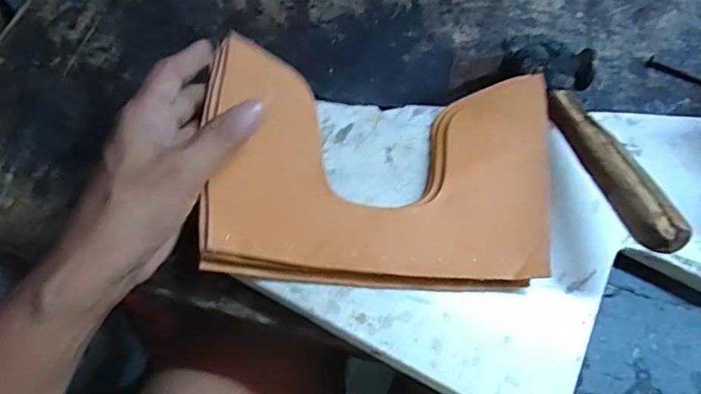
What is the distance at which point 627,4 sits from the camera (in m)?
0.444

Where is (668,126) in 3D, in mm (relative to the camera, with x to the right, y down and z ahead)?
(224, -50, 365)

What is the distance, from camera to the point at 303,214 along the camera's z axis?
29.5 centimetres

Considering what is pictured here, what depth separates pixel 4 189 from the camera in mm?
338

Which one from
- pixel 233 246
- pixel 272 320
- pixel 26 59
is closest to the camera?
pixel 233 246

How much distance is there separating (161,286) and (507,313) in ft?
0.686

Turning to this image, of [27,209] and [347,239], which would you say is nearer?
[347,239]

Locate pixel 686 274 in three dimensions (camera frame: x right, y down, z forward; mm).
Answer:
(210, 48, 323)

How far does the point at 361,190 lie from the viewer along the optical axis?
1.079 ft

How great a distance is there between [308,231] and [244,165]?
0.169 feet

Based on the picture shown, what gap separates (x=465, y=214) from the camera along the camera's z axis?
0.309 m

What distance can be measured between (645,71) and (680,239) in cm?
20.7

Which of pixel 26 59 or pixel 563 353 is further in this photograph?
pixel 26 59

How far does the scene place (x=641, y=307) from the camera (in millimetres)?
330

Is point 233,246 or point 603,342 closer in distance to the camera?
point 233,246

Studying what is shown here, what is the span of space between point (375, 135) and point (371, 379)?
0.732ft

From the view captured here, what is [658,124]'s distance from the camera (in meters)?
0.365

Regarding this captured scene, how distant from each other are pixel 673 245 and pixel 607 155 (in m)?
0.060

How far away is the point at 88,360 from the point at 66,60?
16.29 inches

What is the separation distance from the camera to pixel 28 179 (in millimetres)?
342

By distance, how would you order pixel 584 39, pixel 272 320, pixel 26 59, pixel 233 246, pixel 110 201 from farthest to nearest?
pixel 584 39, pixel 26 59, pixel 272 320, pixel 233 246, pixel 110 201

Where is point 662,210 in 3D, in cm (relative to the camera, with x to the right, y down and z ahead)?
(16.1, 0.7, 26.8)

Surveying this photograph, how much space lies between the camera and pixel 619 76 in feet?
1.347
